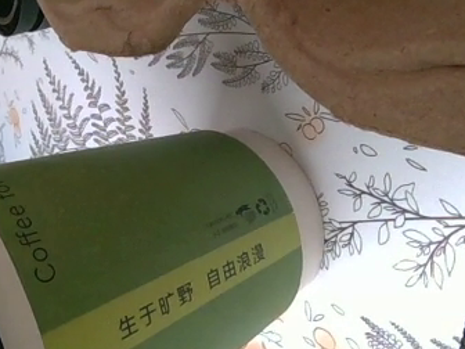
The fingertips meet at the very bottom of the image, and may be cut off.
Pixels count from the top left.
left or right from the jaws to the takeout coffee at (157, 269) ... left
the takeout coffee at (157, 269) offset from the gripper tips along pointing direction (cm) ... 2.7
